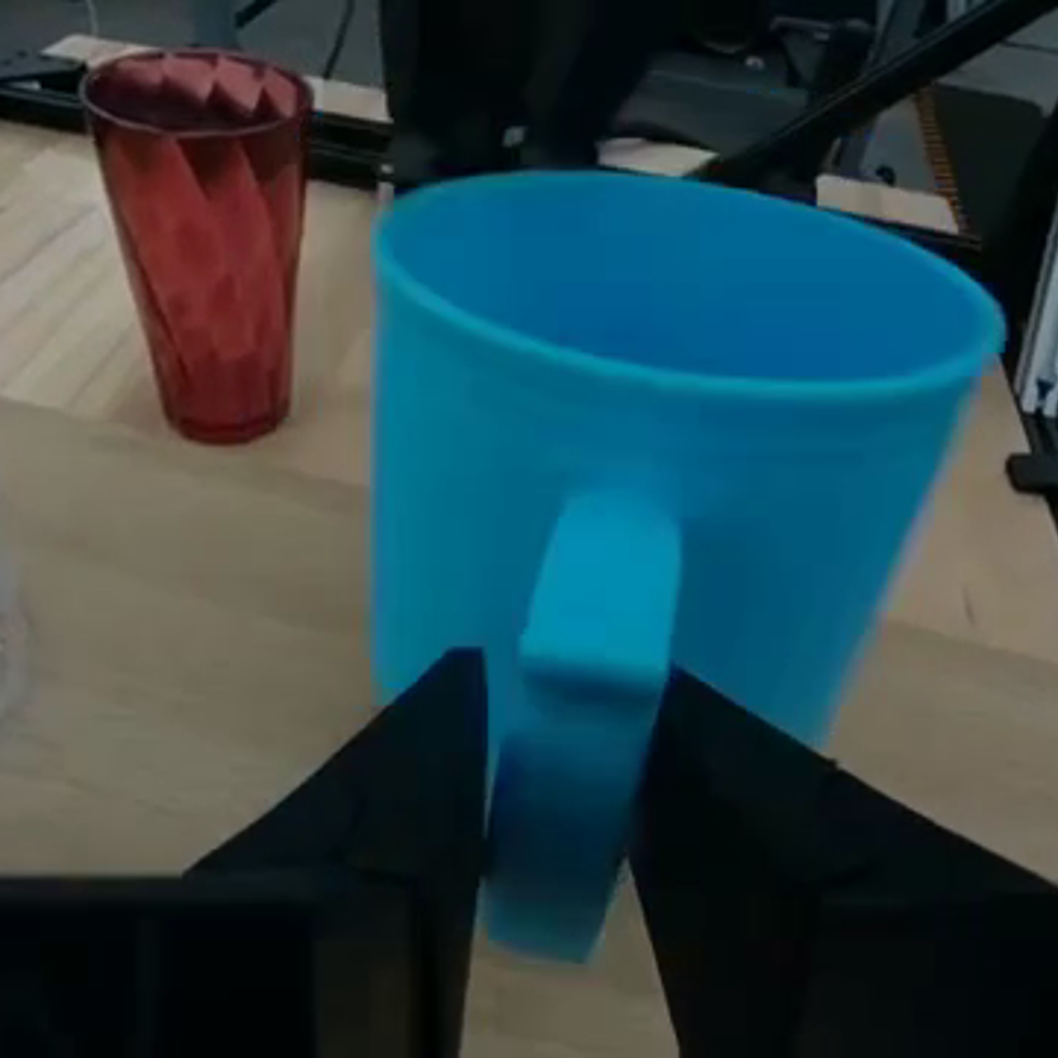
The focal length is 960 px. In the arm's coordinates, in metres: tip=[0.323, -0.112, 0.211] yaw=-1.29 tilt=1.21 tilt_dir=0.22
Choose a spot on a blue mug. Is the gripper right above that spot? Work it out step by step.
Blue mug: at (709, 436)
Spot straight below the gripper: (558, 704)
Gap right in the picture ≈ 0.012 m
Gap up in the picture ≈ 0.017 m
Picture right, in the arm's axes = (cos(yaw), sin(yaw)) = (cos(-1.29), sin(-1.29)) = (0.277, -0.961)
Picture up, in the arm's axes = (-sin(yaw), cos(yaw)) = (0.961, 0.277)
Move = gap right * picture right + gap up * picture up = 0.012 * (0.277, -0.961) + 0.017 * (0.961, 0.277) = (0.020, -0.007) m
Target = tip + move = (0.323, -0.112) + (0.020, -0.007) = (0.343, -0.119) m
Length of the move = sqrt(0.020^2 + (-0.007)^2) = 0.021 m
Lined up (within 0.02 m)? 0.021 >= 0.02, so no
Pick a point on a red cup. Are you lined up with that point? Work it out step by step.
Red cup: at (233, 148)
Spot straight below the gripper: (558, 704)
Gap right in the picture ≈ -0.096 m
Gap up in the picture ≈ 0.303 m
Picture right, in the arm's axes = (cos(yaw), sin(yaw)) = (cos(-1.29), sin(-1.29)) = (0.277, -0.961)
Picture up, in the arm's axes = (-sin(yaw), cos(yaw)) = (0.961, 0.277)
Move = gap right * picture right + gap up * picture up = -0.096 * (0.277, -0.961) + 0.303 * (0.961, 0.277) = (0.265, 0.176) m
Target = tip + move = (0.323, -0.112) + (0.265, 0.176) = (0.588, 0.064) m
Length of the move = sqrt(0.265^2 + 0.176^2) = 0.318 m
Lined up (within 0.02 m)? 0.318 >= 0.02, so no
